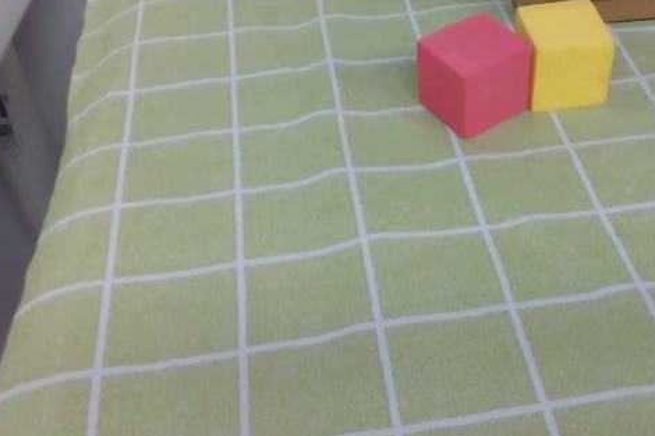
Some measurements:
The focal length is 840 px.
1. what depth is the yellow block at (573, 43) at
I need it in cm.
~37.6cm
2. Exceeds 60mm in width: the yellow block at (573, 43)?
No
